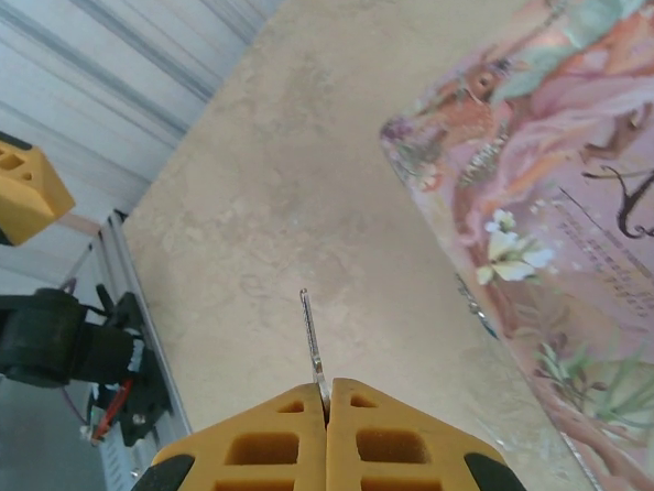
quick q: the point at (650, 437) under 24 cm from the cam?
Yes
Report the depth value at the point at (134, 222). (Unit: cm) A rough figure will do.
Approx. 67 cm
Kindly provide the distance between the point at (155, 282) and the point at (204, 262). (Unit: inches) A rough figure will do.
Approx. 4 in
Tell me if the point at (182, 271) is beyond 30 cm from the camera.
Yes
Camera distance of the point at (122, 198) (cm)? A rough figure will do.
Approx. 73 cm
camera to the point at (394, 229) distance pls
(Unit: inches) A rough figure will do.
Approx. 14 in
